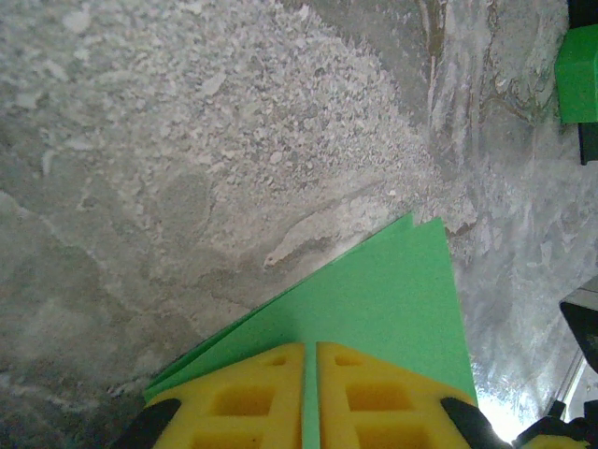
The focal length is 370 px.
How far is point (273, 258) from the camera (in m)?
0.086
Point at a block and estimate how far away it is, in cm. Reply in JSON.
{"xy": [576, 69], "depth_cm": 21.0}
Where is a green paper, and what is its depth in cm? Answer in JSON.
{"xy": [385, 301], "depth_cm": 12.3}
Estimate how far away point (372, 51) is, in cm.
10.0
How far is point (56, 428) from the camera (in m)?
0.059
